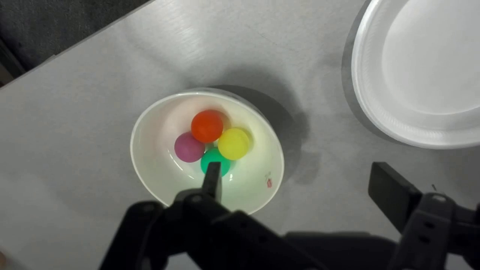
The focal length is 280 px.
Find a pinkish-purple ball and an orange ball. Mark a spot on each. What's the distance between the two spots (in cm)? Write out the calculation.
Pinkish-purple ball: at (189, 147), depth ≈ 34.5 cm
Orange ball: at (207, 124), depth ≈ 33.2 cm
Difference in the image plane ≈ 3.8 cm
Depth difference = 34.5 - 33.2 = 1.3 cm
Distance = √(difference in the image plane² + depth difference²) = √(3.8² + 1.3²) = 4.0 cm
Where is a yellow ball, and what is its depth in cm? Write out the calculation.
Location: (234, 141)
Opposite edges: (222, 155), (245, 132)
Apparent size = √((245 - 222)² + (155 - 132)²) = 33 px
Actual size ≈ 4.0 cm
Depth = focal length · actual size / apparent size = 280 · 4.0 / 33 = 33.9 cm
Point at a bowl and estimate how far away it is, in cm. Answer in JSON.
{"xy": [169, 175], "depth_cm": 37.7}
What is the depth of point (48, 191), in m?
0.488
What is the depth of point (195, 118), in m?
0.340
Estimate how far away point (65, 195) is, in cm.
48.9
